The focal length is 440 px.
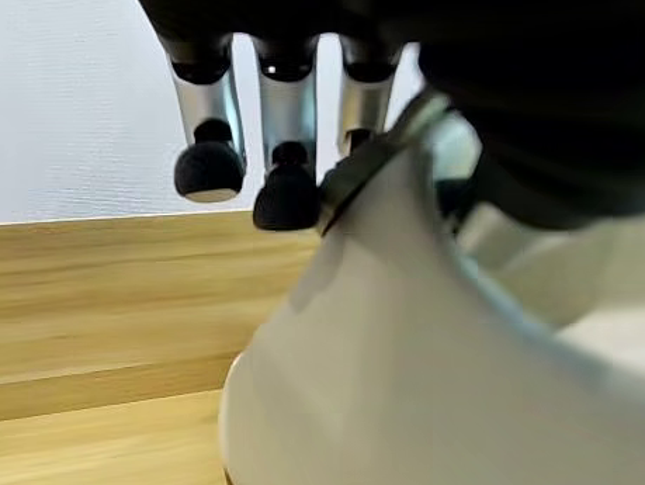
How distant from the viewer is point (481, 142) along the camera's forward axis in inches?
2.58

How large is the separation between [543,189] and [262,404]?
60 millimetres

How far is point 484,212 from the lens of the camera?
0.081 metres

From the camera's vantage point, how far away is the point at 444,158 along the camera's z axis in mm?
75

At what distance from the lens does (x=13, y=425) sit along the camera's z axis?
0.093 metres

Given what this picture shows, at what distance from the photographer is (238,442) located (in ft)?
0.281

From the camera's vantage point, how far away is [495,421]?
0.060m

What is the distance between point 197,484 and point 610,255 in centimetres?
9.9

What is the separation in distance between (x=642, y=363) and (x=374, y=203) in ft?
0.193

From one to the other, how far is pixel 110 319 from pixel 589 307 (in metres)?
0.111

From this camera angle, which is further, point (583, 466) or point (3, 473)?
point (3, 473)

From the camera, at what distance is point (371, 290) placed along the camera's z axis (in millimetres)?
76

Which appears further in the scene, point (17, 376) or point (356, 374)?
point (17, 376)

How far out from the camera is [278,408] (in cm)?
7.8

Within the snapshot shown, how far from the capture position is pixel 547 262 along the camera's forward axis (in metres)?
0.090

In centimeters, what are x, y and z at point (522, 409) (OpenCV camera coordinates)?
(2.9, 2.4, 6.1)

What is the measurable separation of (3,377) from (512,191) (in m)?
0.113

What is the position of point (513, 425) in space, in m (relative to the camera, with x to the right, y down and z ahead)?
(0.027, 0.026, 0.060)

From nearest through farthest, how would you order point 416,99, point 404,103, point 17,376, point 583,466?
point 583,466 < point 416,99 < point 17,376 < point 404,103

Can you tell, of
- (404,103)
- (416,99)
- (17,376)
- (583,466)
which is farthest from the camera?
(404,103)

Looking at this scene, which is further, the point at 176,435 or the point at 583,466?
the point at 176,435

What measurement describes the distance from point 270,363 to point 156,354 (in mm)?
41

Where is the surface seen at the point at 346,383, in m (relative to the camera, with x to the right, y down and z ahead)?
(0.004, 0.022, 0.068)
